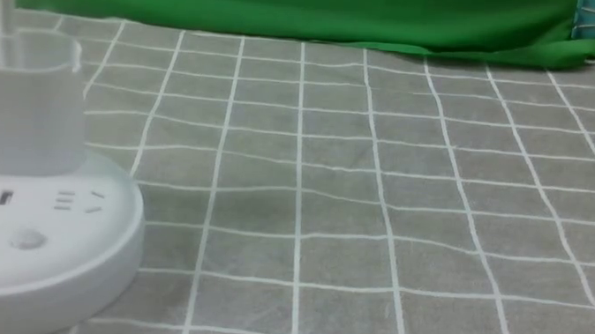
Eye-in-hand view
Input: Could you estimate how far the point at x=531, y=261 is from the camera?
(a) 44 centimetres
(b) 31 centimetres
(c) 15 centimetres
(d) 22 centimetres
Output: a
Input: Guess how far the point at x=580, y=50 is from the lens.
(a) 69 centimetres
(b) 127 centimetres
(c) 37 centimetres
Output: a
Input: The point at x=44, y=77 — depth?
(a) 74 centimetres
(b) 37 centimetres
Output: b
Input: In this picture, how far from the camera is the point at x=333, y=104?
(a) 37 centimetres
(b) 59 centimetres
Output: b
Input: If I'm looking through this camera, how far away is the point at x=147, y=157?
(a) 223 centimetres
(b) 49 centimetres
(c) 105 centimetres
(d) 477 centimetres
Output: b
